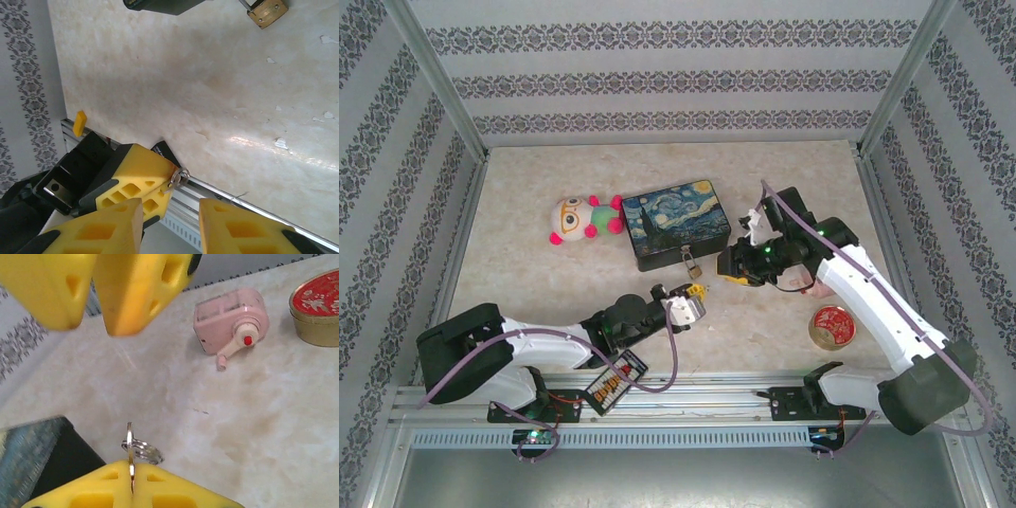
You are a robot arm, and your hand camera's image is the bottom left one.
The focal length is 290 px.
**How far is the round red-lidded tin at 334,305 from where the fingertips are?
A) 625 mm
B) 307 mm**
B) 307 mm

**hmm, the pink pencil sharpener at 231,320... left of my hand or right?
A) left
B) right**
B) right

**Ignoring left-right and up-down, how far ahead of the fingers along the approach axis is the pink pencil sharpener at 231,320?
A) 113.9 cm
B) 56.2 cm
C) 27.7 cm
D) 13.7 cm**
C) 27.7 cm

